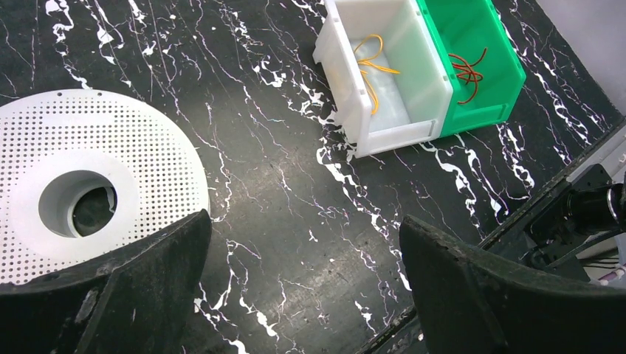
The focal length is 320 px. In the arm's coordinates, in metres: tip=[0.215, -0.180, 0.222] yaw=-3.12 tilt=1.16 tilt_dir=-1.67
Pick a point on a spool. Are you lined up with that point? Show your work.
Spool: pixel (166, 169)
Spot straight below the gripper: (251, 246)
Offset right in the picture ≈ -0.084 m
Offset up in the picture ≈ 0.059 m
Picture right, in the arm's axes = (cos(yaw), sin(yaw)) = (cos(-3.12), sin(-3.12)) = (-1.000, -0.022)
Picture up, in the arm's axes = (-sin(yaw), cos(yaw)) = (0.022, -1.000)
Move = offset right · picture right + offset up · picture up = -0.084 · (-1.000, -0.022) + 0.059 · (0.022, -1.000) = (0.085, -0.057) m
Target = tip + move = (0.215, -0.180) + (0.085, -0.057) = (0.300, -0.237) m
Distance to move = √(0.085² + (-0.057)²) = 0.102 m
Lined up (within 0.02 m)? 0.102 ≥ 0.02, so no
